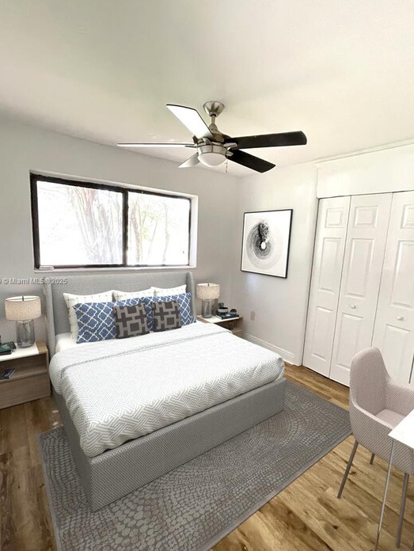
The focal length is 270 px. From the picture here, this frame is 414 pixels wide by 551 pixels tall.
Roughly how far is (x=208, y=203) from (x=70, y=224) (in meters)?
1.85

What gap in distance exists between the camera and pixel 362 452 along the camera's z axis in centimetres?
208

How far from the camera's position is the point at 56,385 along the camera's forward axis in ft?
7.00

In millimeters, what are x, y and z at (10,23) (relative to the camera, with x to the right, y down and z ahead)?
(-943, -1213, 1376)

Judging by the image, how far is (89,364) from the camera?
7.14 feet

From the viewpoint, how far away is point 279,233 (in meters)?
3.65

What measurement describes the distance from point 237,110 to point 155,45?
83 centimetres

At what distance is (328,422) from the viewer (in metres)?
2.40

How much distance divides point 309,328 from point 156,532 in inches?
103

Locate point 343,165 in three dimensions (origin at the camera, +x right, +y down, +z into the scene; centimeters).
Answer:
(149, -119, 294)

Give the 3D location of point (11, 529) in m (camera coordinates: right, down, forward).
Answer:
(-1.06, 1.38, 1.48)

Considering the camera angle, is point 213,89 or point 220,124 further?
point 220,124

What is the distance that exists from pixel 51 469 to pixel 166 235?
8.96ft

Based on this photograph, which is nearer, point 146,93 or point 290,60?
point 290,60

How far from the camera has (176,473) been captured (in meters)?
1.85

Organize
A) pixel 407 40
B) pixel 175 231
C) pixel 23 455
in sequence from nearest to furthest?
1. pixel 407 40
2. pixel 23 455
3. pixel 175 231

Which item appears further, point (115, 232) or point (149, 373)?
point (115, 232)

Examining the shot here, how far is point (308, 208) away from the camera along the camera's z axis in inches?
130

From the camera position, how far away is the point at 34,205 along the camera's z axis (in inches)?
113

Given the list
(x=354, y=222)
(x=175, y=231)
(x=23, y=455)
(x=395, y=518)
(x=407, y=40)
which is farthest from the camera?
(x=175, y=231)

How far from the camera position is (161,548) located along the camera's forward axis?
1389 millimetres

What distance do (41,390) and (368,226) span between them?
3691 mm

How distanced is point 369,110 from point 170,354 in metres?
2.47
